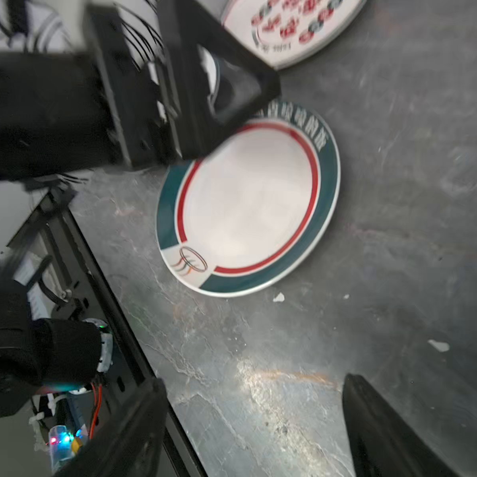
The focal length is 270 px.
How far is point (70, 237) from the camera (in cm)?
39.4
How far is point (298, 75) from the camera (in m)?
0.310
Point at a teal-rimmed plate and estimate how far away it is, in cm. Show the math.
Position in the image: (247, 204)
Opposite edges: (165, 262), (338, 150)
Size in pixels = √((338 - 165)² + (262 - 150)²) = 206 px
Physical size ≈ 19.3 cm
Distance from the camera = focal length × physical size / size in pixels = 270 × 19.3 / 206 = 25.3 cm
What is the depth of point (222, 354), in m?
0.240
